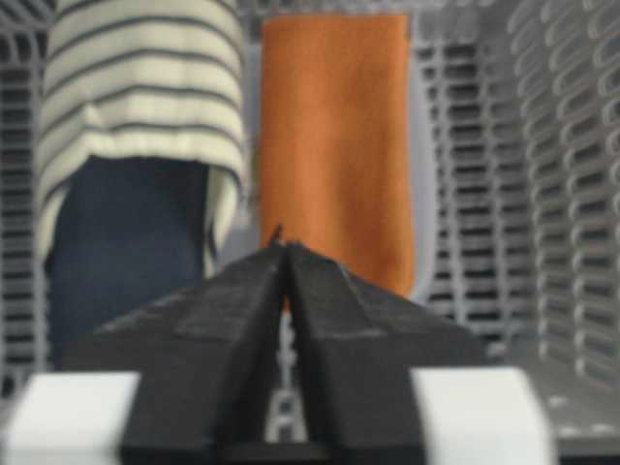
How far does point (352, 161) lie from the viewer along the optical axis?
0.320 metres

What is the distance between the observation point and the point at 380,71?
0.313 metres

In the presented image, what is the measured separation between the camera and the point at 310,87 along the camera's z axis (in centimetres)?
31.9

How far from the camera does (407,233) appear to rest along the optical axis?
12.22 inches

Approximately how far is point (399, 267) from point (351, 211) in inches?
1.52

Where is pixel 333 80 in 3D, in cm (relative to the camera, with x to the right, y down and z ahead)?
(1.8, -7.6, 31.7)

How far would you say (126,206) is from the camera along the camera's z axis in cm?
31.5

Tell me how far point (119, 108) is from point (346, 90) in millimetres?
113

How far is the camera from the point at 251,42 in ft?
1.247

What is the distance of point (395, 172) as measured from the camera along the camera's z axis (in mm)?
314

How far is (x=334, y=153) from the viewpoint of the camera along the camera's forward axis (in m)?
0.322

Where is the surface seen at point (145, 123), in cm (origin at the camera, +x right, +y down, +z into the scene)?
(-7.2, -4.9, 28.8)

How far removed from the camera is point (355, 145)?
319 millimetres

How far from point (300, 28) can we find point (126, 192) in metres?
0.123

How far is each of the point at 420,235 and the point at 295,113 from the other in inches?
3.91

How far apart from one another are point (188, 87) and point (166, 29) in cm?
3.0

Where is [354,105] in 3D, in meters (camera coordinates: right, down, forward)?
(0.028, -0.063, 0.317)

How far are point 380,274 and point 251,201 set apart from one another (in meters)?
0.092
